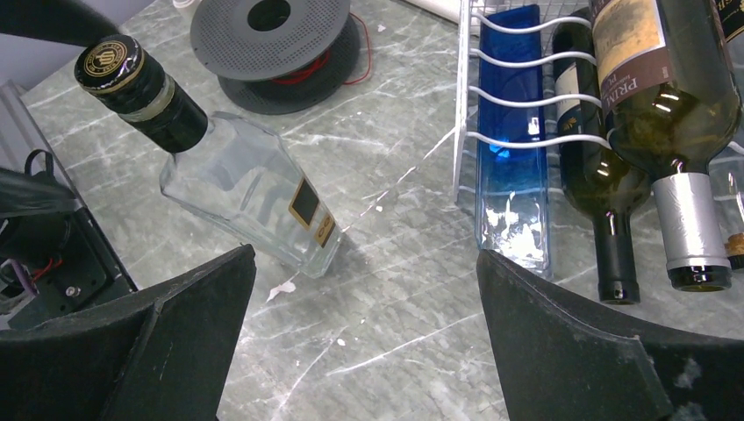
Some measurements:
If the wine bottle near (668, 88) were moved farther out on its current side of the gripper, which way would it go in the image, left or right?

right

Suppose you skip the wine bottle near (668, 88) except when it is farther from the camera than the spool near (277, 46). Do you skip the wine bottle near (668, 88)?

yes

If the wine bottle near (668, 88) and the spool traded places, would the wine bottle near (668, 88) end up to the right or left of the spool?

left

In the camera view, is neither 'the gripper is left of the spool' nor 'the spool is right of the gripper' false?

no

